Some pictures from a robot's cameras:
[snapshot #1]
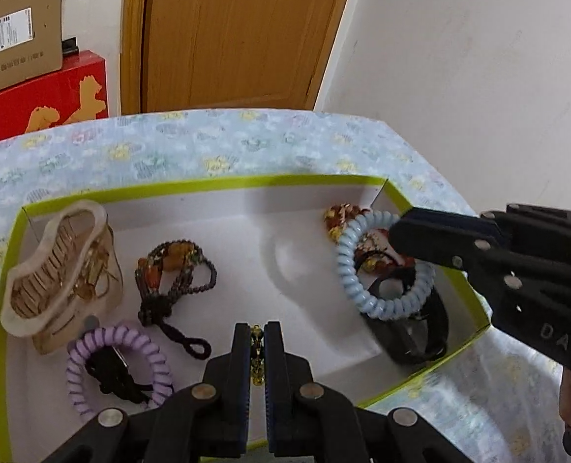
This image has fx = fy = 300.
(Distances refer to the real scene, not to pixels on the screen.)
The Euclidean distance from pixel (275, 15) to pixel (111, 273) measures 108.7 centimetres.
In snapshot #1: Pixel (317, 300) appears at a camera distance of 18.1 centimetres.
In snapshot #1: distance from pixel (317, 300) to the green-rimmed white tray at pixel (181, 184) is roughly 11.1 centimetres
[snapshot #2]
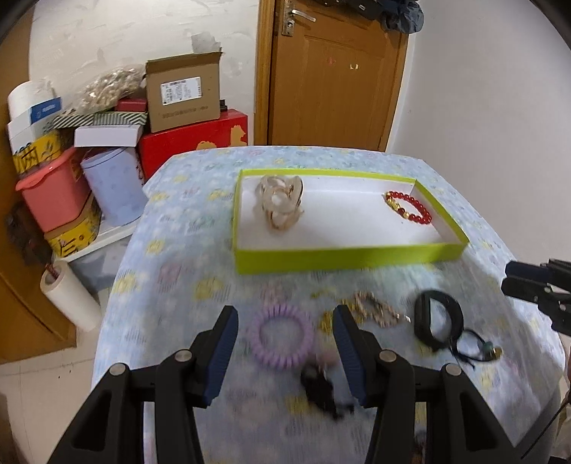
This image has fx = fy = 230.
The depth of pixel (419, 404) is 12.0 centimetres.
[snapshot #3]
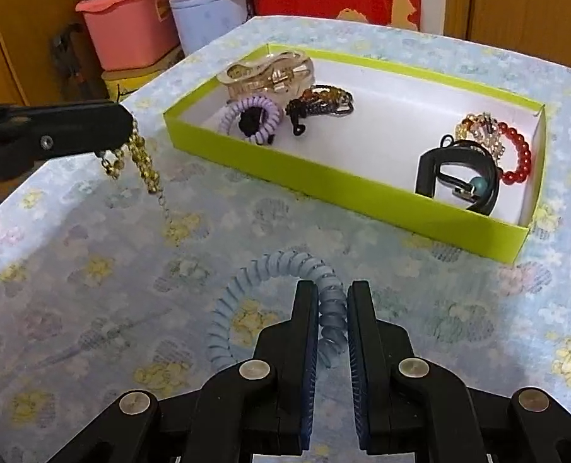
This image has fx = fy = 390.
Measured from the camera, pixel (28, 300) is 22.5 centimetres away.
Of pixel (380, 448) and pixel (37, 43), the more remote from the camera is pixel (37, 43).
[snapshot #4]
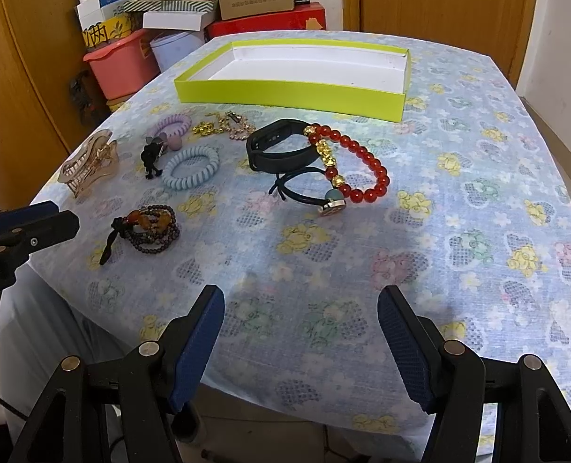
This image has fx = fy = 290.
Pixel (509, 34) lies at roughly 75.7 centimetres from the camera.
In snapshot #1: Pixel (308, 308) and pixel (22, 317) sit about 15.4 centimetres from each other.
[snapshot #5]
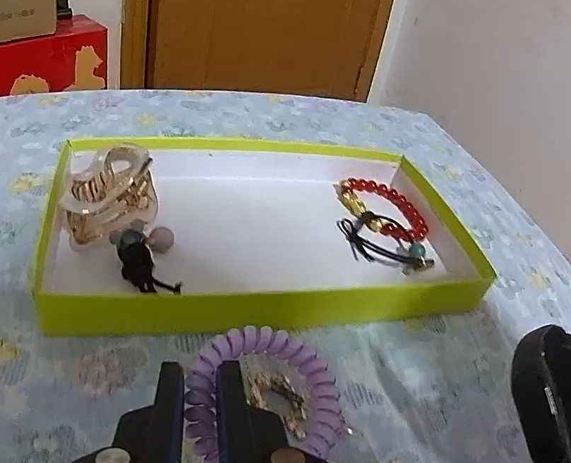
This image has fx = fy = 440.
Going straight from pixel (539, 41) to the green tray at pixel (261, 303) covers 130.6 centimetres.
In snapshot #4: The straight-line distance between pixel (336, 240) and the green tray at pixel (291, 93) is 17.2 centimetres.
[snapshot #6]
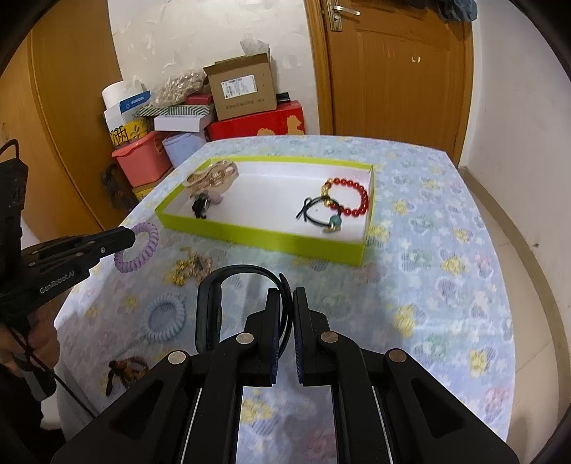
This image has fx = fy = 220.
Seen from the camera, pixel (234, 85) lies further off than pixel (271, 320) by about 58.5 centimetres.
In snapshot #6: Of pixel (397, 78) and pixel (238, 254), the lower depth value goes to pixel (238, 254).
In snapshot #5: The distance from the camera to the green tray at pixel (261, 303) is 21.1 centimetres.
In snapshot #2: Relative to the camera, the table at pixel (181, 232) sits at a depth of 24.8 centimetres.
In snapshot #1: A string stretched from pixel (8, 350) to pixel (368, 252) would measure 22.4 centimetres.
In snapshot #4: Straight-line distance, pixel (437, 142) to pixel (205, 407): 65.8 centimetres.
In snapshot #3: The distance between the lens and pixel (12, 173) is 10.1 centimetres.
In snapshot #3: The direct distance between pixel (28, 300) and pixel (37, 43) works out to 78.0 centimetres.
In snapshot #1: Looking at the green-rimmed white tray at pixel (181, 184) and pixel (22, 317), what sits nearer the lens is pixel (22, 317).
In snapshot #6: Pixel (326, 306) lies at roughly 18.1 centimetres from the camera.
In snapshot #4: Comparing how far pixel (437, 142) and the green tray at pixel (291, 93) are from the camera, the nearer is pixel (437, 142).
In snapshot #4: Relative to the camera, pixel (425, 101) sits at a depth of 27.6 centimetres.
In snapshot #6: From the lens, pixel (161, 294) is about 21.1 centimetres away.
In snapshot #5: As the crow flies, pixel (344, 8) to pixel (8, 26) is 98.1 centimetres.
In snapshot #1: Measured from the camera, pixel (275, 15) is 87.9 centimetres away.
